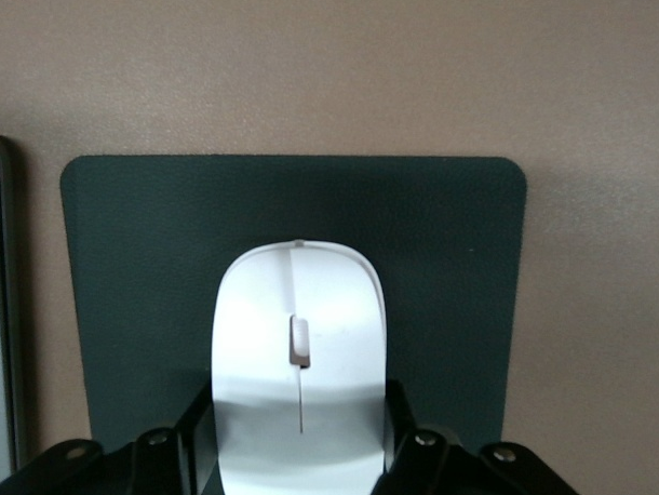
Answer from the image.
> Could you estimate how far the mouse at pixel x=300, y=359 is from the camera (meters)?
0.136 m
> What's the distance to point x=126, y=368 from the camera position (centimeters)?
15.4 cm
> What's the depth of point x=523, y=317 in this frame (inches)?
6.0 in
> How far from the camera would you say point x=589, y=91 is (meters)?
0.140 m
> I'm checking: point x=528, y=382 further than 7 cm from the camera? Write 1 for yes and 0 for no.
1
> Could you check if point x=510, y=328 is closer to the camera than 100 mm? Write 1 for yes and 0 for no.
0
